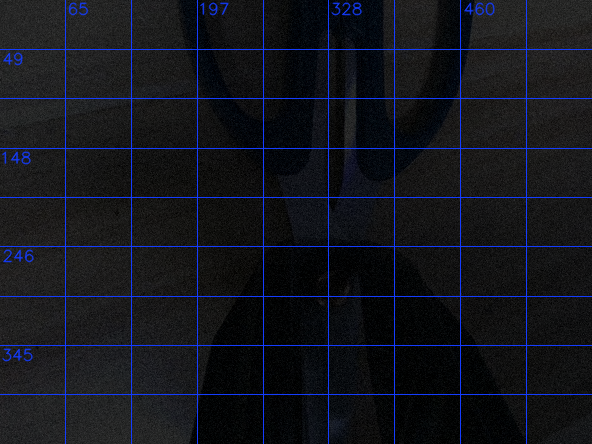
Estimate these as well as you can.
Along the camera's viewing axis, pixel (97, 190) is 9.2 centimeters out.
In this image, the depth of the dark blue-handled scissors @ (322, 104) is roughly 9.7 centimeters.
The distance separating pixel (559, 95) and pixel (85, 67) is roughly 14.9 centimeters.
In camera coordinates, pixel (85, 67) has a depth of 9.1 centimeters.
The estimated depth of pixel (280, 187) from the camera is 9.7 centimeters.
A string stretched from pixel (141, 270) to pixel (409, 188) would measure 7.9 centimeters.
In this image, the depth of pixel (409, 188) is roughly 11.4 centimeters.
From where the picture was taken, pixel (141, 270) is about 9.5 centimeters away.
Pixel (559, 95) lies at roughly 13.0 centimeters from the camera.
